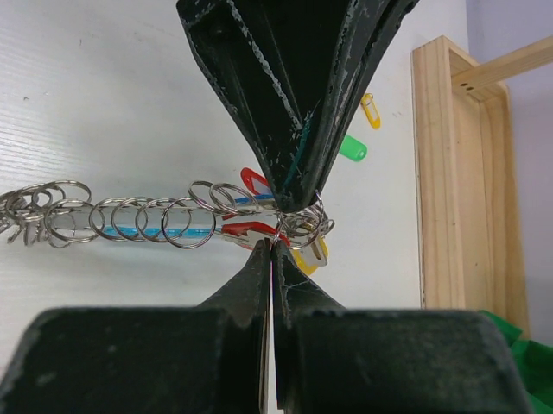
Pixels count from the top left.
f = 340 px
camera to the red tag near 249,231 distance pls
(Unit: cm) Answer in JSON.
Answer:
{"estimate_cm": 15.8}
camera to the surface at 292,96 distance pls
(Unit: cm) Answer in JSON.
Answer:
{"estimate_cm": 11.3}
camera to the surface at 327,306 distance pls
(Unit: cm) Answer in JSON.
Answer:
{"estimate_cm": 7.7}
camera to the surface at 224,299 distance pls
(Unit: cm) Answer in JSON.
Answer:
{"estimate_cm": 8.2}
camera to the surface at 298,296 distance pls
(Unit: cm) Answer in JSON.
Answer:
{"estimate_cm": 8.5}
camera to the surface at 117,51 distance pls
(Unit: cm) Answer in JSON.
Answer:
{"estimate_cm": 25.6}
